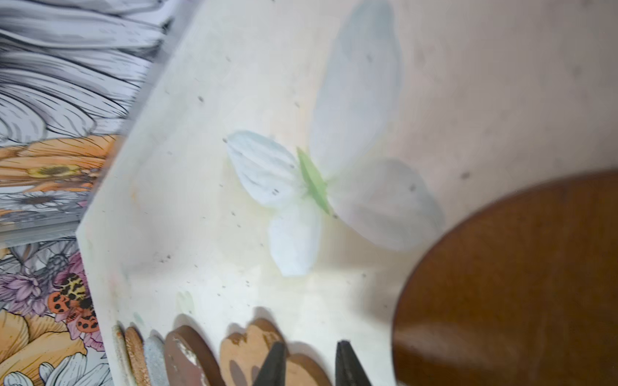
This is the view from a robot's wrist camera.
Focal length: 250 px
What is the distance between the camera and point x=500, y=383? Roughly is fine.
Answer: 6 centimetres.
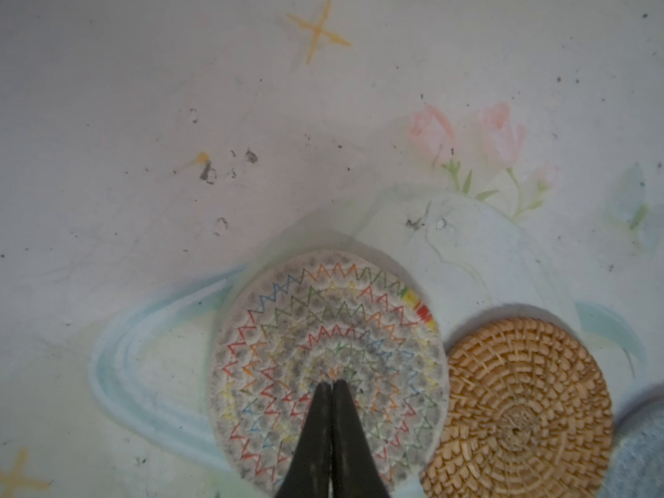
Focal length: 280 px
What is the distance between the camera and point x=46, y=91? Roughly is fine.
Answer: 11 centimetres.
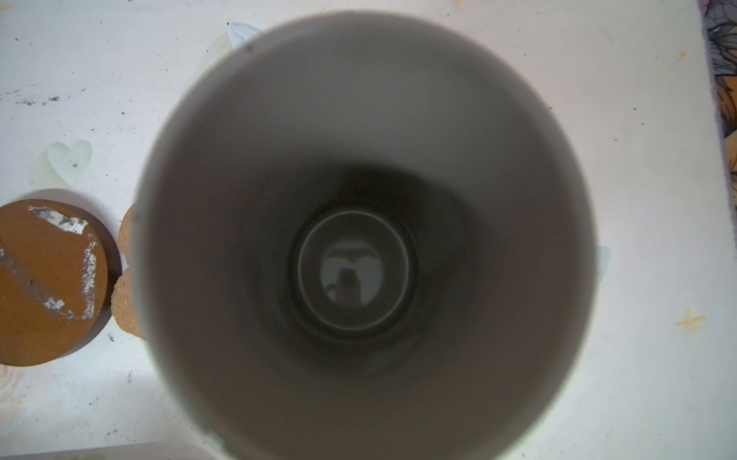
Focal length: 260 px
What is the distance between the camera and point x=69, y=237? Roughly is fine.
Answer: 18 centimetres.
